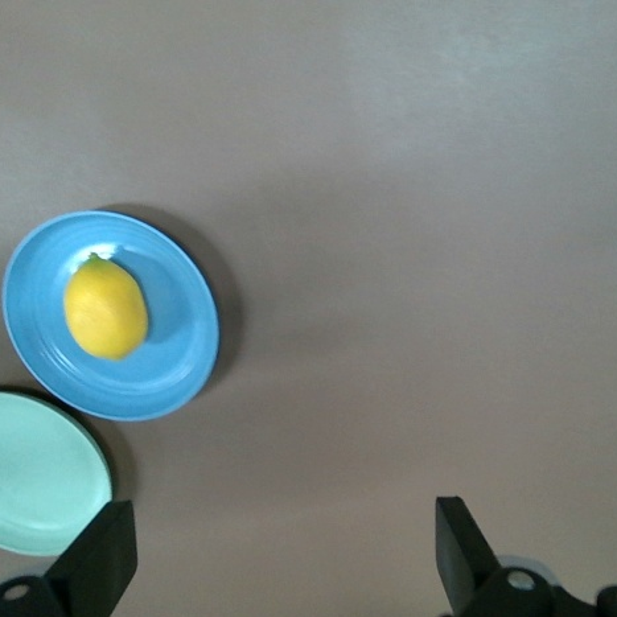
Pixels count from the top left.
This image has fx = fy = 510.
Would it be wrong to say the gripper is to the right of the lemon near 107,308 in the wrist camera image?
No.
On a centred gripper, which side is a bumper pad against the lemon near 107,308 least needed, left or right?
Right.
